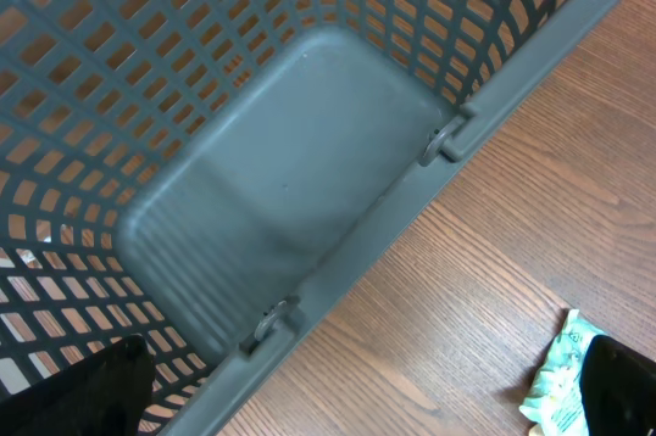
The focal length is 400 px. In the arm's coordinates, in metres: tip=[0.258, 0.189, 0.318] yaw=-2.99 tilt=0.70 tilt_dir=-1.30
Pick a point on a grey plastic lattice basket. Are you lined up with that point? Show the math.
Grey plastic lattice basket: pixel (212, 144)
Spot straight below the gripper: (379, 327)
Gap right in the image ≈ -0.185 m
Gap up in the image ≈ 0.200 m
Image right, in the arm's axes = (cos(yaw), sin(yaw)) = (cos(-2.99), sin(-2.99)) = (-0.989, -0.151)
Image up, in the arm's axes = (-sin(yaw), cos(yaw)) = (0.151, -0.989)
Move = gap right × image right + gap up × image up = -0.185 × (-0.989, -0.151) + 0.200 × (0.151, -0.989) = (0.213, -0.170) m
Goal = tip + move = (0.258, 0.189) + (0.213, -0.170) = (0.471, 0.019) m
Distance to move = √(0.213² + (-0.170)²) = 0.273 m
Lined up (within 0.02 m)? 0.273 ≥ 0.02, so no
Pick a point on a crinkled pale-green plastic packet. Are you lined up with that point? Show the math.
Crinkled pale-green plastic packet: pixel (550, 407)
Spot straight below the gripper: (379, 327)
Gap right in the image ≈ 0.151 m
Gap up in the image ≈ -0.067 m
Image right, in the arm's axes = (cos(yaw), sin(yaw)) = (cos(-2.99), sin(-2.99)) = (-0.989, -0.151)
Image up, in the arm's axes = (-sin(yaw), cos(yaw)) = (0.151, -0.989)
Move = gap right × image right + gap up × image up = 0.151 × (-0.989, -0.151) + (-0.067) × (0.151, -0.989) = (-0.159, 0.043) m
Goal = tip + move = (0.258, 0.189) + (-0.159, 0.043) = (0.099, 0.232) m
Distance to move = √((-0.159)² + 0.043²) = 0.165 m
Lined up (within 0.02 m)? 0.165 ≥ 0.02, so no
